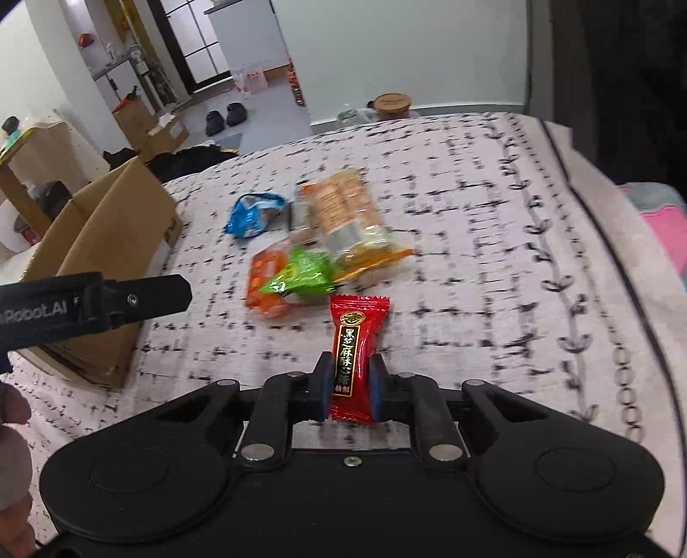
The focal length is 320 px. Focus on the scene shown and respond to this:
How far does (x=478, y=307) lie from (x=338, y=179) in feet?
0.436

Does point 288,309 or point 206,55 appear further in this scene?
point 206,55

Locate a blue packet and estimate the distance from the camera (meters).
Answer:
[253,213], 0.251 meters

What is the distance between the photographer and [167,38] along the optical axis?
6.351 feet

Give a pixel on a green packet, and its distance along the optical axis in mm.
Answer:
(304, 271), 187 mm

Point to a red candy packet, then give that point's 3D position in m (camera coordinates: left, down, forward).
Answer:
(355, 343), at (-0.001, 0.026, 0.136)

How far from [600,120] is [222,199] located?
1.150 feet

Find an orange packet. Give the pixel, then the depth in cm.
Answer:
[263, 280], 20.2 cm

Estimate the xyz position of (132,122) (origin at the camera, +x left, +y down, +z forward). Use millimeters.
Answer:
(1312, -957, 1397)

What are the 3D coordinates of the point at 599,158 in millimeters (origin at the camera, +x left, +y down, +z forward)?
(-177, -89, 167)

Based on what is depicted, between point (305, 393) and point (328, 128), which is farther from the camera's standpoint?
point (328, 128)

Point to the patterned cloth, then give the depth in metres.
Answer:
(472, 257), 0.198 metres

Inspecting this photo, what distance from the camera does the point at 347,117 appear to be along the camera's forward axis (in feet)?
3.421

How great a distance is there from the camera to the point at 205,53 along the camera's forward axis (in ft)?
7.094

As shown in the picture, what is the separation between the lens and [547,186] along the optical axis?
0.207 metres

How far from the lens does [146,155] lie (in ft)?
4.951

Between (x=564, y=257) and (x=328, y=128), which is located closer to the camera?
(x=564, y=257)

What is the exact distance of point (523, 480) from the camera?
44 millimetres

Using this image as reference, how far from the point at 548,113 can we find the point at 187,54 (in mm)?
2998

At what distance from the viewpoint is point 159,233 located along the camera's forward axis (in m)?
0.266

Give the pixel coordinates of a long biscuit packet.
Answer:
(347, 214)

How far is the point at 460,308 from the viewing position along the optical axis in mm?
179

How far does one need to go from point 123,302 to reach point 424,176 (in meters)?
0.233
